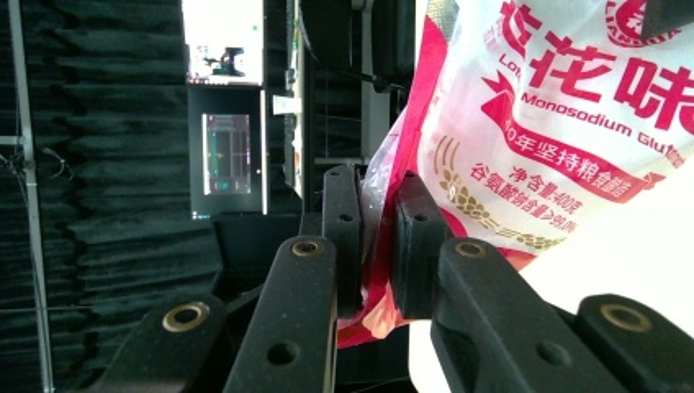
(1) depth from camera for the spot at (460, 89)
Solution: Approximately 0.14 m.
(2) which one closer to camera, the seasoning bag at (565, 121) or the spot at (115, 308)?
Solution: The seasoning bag at (565, 121).
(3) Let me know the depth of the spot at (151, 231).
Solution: Approximately 2.07 m.
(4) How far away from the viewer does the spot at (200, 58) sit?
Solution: Approximately 1.66 m.
